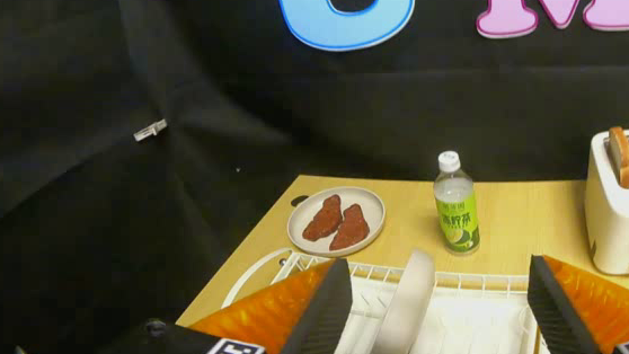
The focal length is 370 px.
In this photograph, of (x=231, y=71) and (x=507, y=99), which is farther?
(x=231, y=71)

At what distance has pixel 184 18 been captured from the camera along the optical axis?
2.729 feet

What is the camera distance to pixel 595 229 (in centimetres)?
42.2

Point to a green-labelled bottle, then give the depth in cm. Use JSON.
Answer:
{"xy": [455, 204], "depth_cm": 48.3}

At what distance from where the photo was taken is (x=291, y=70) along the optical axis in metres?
0.790

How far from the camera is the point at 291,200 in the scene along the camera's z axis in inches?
33.77

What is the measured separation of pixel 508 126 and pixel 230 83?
66.7cm

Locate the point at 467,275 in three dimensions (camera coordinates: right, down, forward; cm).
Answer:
(19.5, 16.2, 46.1)

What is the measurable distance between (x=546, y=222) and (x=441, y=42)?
0.427 meters

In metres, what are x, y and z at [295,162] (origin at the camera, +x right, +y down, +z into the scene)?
(-0.050, -0.040, 0.971)

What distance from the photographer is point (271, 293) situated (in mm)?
137

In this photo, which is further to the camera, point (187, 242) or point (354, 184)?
point (187, 242)

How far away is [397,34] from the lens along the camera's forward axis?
2.086ft

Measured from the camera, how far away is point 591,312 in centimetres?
8.6

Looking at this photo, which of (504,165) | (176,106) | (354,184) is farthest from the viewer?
(176,106)

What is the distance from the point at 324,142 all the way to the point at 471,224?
463mm

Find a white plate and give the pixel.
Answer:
(398, 318)

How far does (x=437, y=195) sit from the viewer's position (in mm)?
498

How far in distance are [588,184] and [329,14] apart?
60.7 cm
